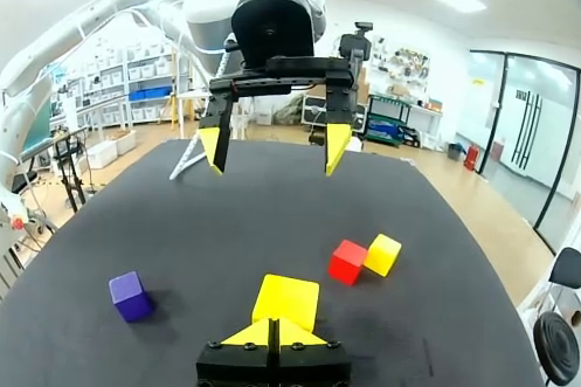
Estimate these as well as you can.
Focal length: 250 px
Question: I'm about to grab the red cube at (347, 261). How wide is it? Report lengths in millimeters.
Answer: Around 31 mm

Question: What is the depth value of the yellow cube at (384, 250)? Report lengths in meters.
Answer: Around 0.251 m

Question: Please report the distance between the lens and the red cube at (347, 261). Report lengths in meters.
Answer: Around 0.238 m

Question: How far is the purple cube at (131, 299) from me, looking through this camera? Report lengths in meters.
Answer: Around 0.175 m

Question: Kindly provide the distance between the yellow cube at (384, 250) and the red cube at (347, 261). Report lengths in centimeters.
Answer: Around 4.8 cm

